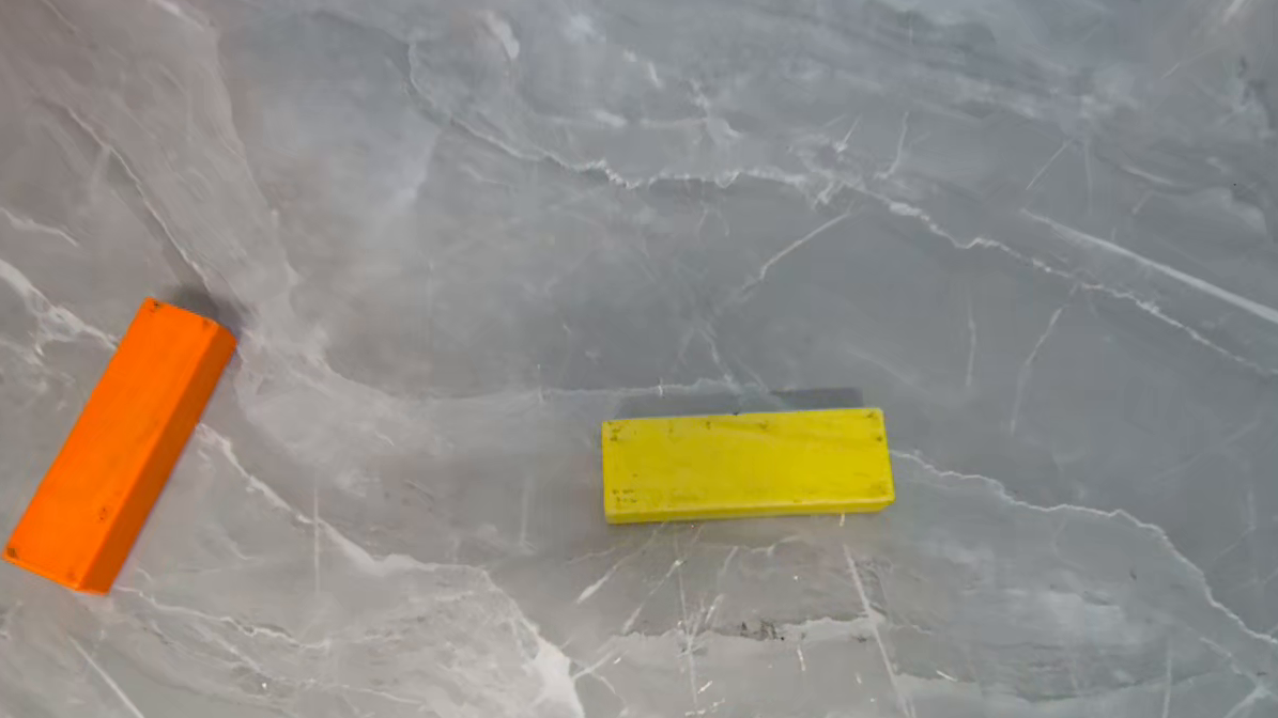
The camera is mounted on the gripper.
Hey, how wide's the lone yellow block, in mm? The lone yellow block: about 31 mm.
How big is the lone yellow block along its longest side, in mm? Looks like 89 mm.
Give me the depth of the lone yellow block. (Unit: mm) Its depth is about 226 mm.
